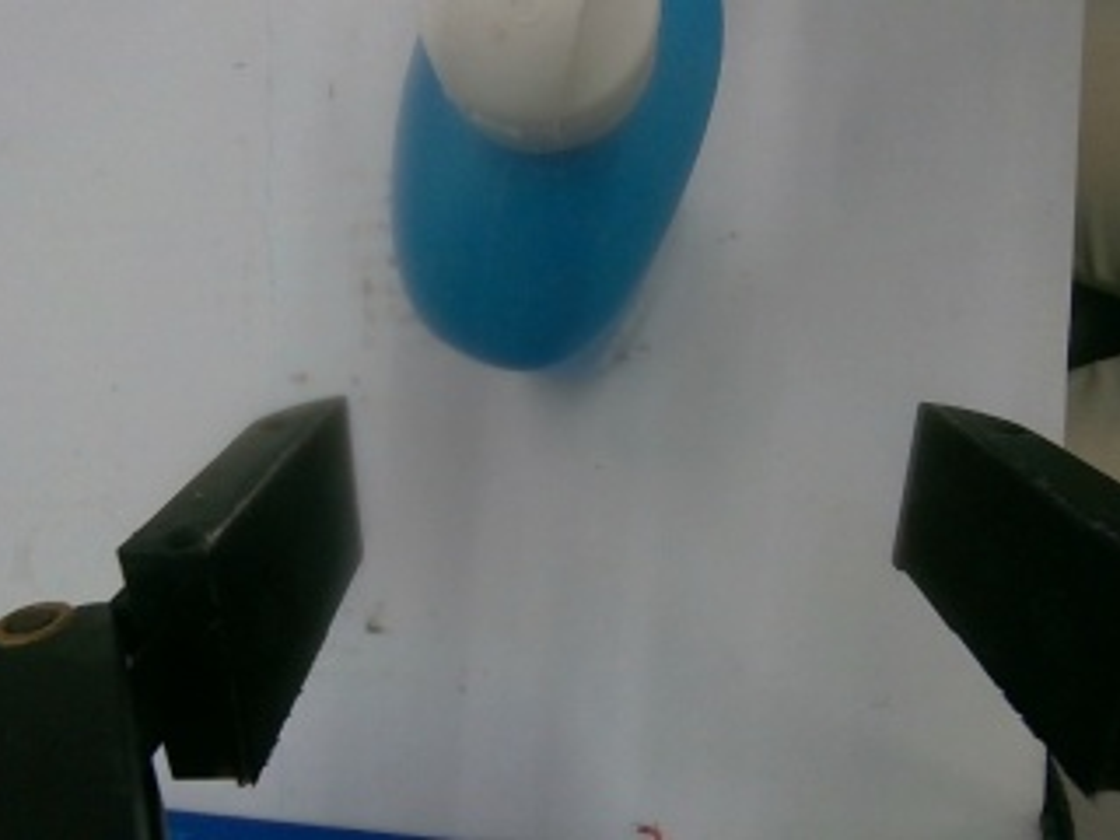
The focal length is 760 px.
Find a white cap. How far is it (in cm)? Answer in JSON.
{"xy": [540, 61], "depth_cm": 9.7}
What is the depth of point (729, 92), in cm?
27.8
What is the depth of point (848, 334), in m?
0.278
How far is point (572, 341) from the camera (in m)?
0.143
